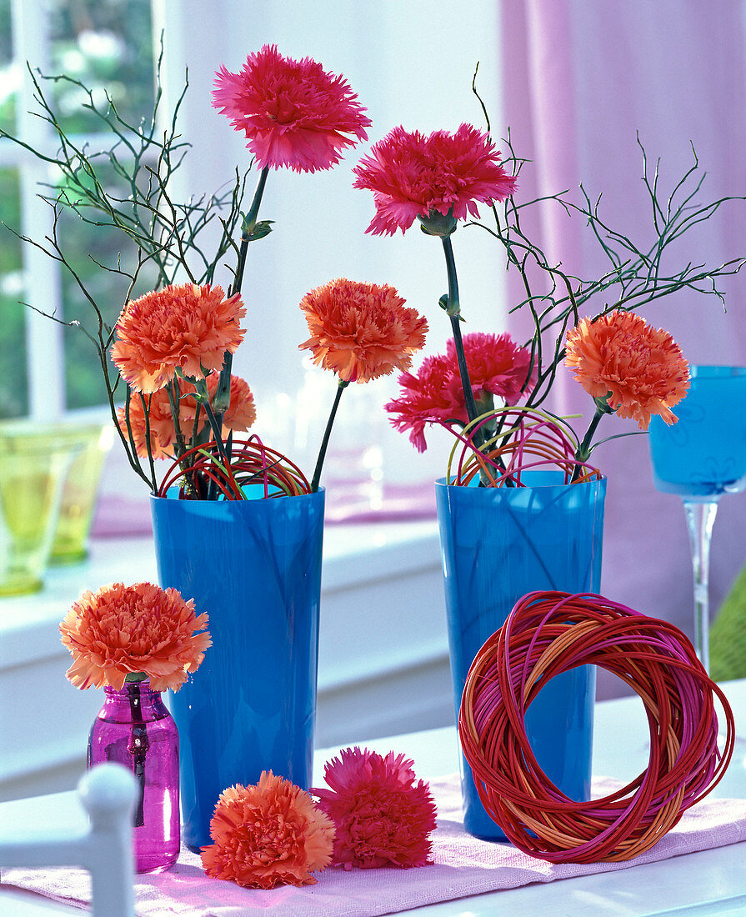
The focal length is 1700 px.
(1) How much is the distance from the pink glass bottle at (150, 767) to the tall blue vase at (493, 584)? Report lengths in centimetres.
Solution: Roughly 19.1 centimetres.
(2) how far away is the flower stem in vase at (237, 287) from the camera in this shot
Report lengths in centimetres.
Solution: Roughly 83.3 centimetres.
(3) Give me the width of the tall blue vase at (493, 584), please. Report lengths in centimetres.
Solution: Roughly 7.7 centimetres.
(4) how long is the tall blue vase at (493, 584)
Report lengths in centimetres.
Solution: Roughly 18.3 centimetres.
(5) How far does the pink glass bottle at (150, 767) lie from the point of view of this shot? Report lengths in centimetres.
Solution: Roughly 80.9 centimetres.
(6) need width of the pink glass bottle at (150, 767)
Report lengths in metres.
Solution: Roughly 0.042 metres.
